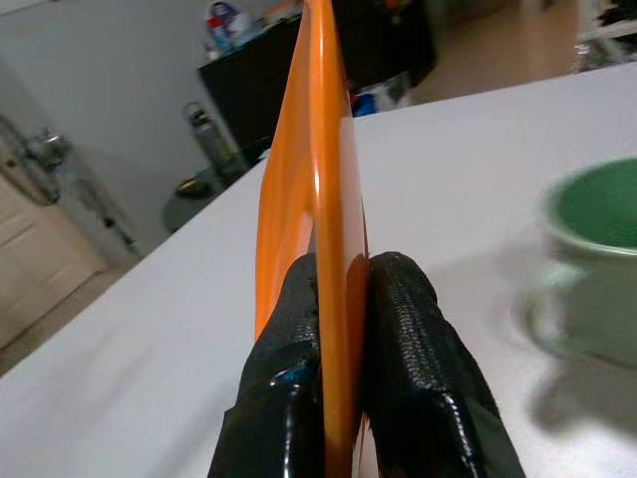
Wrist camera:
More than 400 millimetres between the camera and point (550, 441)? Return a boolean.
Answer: false
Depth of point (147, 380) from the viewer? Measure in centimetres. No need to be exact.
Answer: 36 centimetres
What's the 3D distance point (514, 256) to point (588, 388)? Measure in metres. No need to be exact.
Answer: 0.11 metres
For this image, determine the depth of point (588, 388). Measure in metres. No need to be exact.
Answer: 0.21 metres
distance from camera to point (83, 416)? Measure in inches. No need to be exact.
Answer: 14 inches
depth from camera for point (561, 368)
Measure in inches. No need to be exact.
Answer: 9 inches
